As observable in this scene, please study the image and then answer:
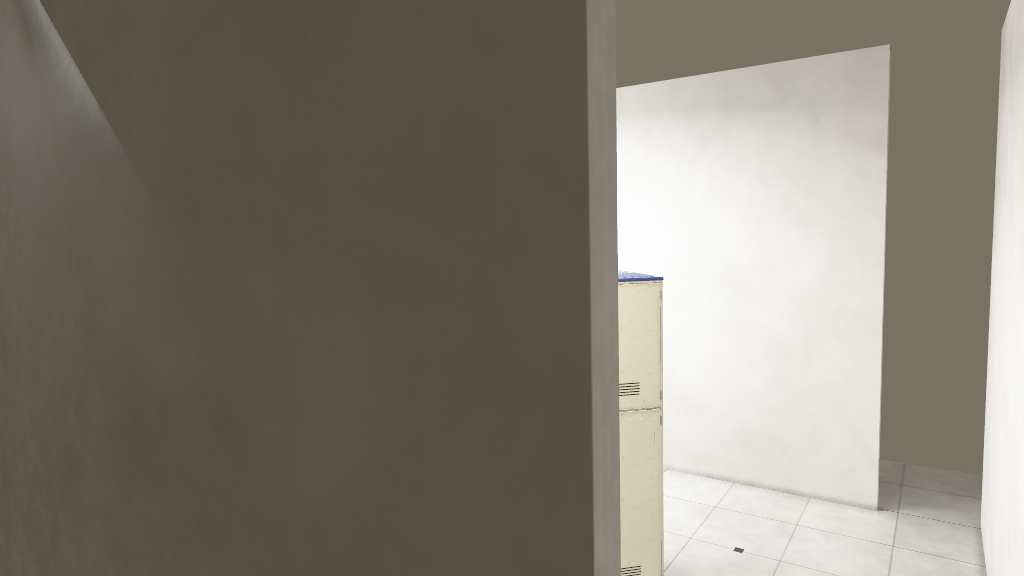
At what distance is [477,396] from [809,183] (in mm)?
3572

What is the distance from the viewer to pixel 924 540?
3.276 m

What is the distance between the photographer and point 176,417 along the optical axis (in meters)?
0.992

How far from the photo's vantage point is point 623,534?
2.497 metres

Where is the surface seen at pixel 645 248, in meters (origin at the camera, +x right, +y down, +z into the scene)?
(0.902, -0.267, 4.268)

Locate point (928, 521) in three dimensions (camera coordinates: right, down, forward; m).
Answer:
(2.296, 1.287, 3.482)

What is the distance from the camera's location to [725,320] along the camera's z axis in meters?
4.010

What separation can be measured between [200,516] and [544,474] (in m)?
0.655

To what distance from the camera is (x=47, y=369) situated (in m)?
1.260

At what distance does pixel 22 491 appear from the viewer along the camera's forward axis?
1396 millimetres

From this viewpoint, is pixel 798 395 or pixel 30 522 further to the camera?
pixel 798 395

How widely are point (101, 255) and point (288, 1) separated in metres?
0.619

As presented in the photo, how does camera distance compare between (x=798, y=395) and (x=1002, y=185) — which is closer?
(x=1002, y=185)

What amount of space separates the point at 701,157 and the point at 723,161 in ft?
0.467

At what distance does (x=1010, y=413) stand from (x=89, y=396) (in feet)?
9.127

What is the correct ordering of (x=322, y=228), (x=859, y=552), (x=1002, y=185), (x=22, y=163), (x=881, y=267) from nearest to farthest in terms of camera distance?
1. (x=322, y=228)
2. (x=22, y=163)
3. (x=1002, y=185)
4. (x=859, y=552)
5. (x=881, y=267)

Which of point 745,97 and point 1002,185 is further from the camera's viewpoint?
point 745,97

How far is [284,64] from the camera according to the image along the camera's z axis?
77.2cm

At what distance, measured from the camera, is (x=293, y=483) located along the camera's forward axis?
2.744 feet

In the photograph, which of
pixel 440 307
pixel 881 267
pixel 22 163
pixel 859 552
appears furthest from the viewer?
pixel 881 267

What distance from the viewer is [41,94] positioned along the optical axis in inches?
45.85

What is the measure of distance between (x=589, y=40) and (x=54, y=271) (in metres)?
1.156

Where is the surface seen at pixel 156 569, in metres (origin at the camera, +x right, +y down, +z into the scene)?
(-0.605, 0.479, 1.074)
